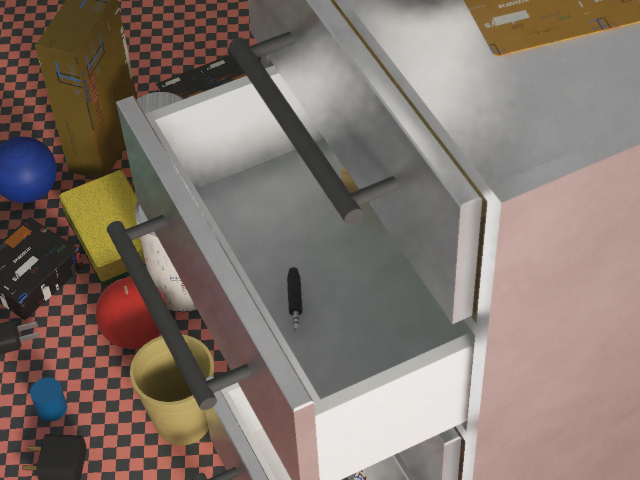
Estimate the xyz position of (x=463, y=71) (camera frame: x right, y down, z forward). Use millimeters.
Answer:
(72, -85, 698)

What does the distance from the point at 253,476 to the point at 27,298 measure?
340mm

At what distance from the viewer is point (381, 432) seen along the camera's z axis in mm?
793

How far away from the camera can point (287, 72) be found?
841 mm

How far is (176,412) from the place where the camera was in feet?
3.84

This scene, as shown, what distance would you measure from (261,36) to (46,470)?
502mm

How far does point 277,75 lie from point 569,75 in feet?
0.86

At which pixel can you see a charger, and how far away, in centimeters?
(59, 457), 119.8 centimeters

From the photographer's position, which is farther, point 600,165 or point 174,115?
point 174,115

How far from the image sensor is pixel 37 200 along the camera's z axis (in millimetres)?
1413

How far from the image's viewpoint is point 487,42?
0.71 m

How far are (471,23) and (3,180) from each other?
29.83 inches

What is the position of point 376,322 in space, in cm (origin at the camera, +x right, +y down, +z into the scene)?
(3.6, 5.2, 87.6)

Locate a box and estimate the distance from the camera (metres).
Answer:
(87, 82), 1.326 metres

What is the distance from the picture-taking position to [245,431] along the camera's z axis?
3.708 feet

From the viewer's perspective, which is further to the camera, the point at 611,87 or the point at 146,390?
the point at 146,390

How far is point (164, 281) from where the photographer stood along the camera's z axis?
1.28 metres

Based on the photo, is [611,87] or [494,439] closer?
[611,87]

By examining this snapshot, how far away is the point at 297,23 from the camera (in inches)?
30.93
